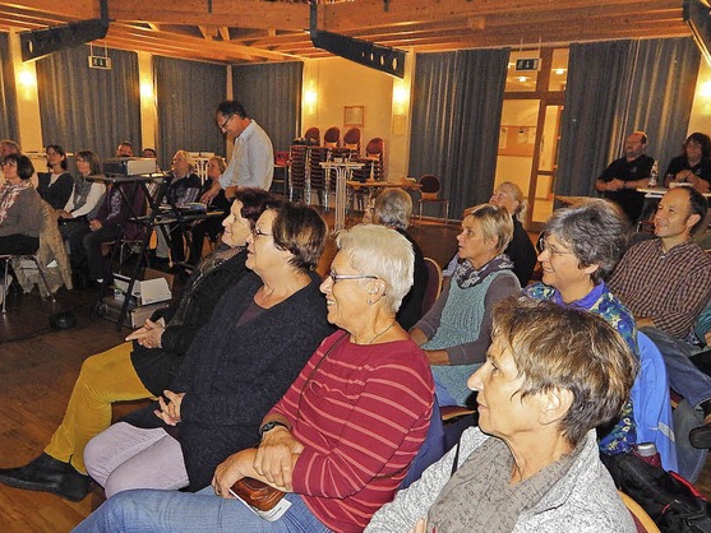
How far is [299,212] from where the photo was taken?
6.89 ft

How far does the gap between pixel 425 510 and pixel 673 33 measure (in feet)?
29.7

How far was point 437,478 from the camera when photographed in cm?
130

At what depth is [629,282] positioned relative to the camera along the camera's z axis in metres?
2.94

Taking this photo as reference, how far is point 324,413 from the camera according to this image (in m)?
1.53

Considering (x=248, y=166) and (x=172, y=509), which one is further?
(x=248, y=166)

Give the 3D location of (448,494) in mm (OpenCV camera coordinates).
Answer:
(202, 495, 1207)

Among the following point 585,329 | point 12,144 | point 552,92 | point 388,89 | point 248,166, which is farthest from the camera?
point 388,89

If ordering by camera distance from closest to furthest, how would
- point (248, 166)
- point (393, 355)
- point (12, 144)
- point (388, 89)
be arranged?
point (393, 355) → point (248, 166) → point (12, 144) → point (388, 89)

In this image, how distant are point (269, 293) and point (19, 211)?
3.73m

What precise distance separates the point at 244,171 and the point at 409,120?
6522 mm

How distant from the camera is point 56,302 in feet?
16.4

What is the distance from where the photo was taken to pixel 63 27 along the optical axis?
904 cm

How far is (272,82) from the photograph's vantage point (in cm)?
1317

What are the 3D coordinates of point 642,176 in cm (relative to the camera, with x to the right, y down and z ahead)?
(326, -102, 629)

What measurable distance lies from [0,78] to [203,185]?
648 cm

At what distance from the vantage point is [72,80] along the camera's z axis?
11.6 meters

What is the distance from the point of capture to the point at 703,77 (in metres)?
7.79

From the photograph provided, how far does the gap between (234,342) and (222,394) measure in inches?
6.9

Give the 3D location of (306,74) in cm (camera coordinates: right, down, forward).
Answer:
(-110, -434, 1259)

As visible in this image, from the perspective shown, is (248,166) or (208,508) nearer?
(208,508)

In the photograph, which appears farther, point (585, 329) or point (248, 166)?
point (248, 166)

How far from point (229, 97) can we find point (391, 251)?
543 inches
